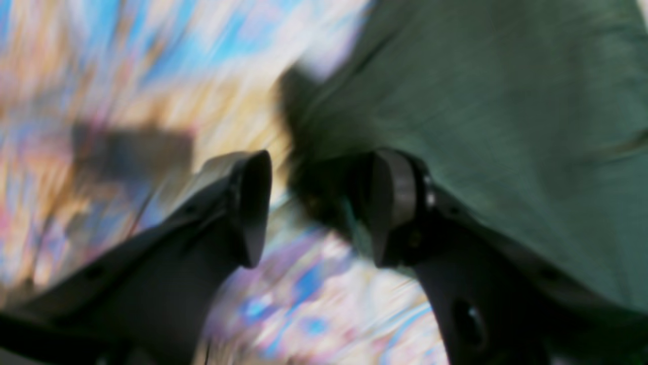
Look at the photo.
Which sits in front relative to the camera, pixel (480, 48) or pixel (451, 334)? Tell me briefly. Answer: Pixel (451, 334) is the nearer one.
Could you work out the distance between pixel (147, 130) and pixel (341, 322), in centimetres? Tell me briefly. Answer: About 15.9 centimeters.
does pixel (147, 130) exceed 7.1 centimeters in distance from the camera Answer: yes
How much distance separates the camera from pixel (341, 322), in centimetres? Tell me briefly. Answer: Maybe 18.2 centimeters.
Give me the direct distance from pixel (19, 109) to pixel (451, 334). I need it in centimetres. Tell me briefly. Answer: My estimate is 18.4 centimeters.
Please give distance of pixel (413, 56) from pixel (480, 48). I need it in centimetres. Tell me briefly. Answer: I get 4.2 centimeters.
